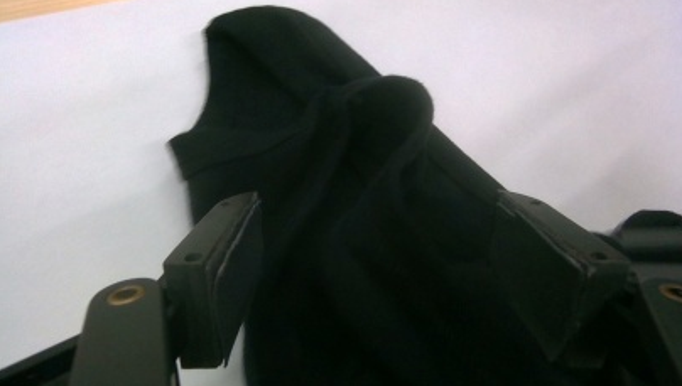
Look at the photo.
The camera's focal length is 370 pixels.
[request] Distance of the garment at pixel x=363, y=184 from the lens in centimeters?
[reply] 16.8 centimetres
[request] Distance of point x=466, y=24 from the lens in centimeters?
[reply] 25.1 centimetres
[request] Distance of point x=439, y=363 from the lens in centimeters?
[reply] 12.7 centimetres
